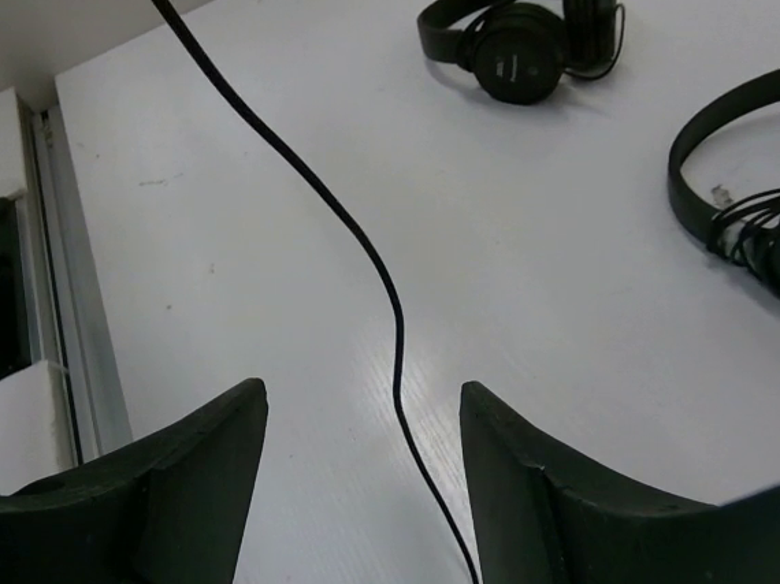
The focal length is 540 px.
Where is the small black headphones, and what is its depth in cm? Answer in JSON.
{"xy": [516, 47], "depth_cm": 36.9}
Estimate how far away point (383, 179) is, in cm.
39.6
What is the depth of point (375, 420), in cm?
29.7
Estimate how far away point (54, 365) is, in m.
0.368
